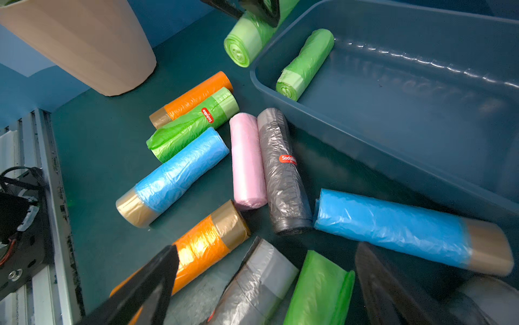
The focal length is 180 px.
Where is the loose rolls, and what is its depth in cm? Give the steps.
Position in the image: (180, 172)
Edge pixels: (162, 164), (184, 192)
Span in the image = √((184 − 162)² + (192 − 164)²) = 36 px
Physical span ≈ 4.7 cm
Depth = focal length × physical span ÷ span in the image = 180 × 4.7 ÷ 36 = 23.5 cm
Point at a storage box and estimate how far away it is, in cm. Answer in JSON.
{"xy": [379, 165], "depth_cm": 21.0}
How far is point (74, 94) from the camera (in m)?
0.474
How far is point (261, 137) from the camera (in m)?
0.255
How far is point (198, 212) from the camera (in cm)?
25.6
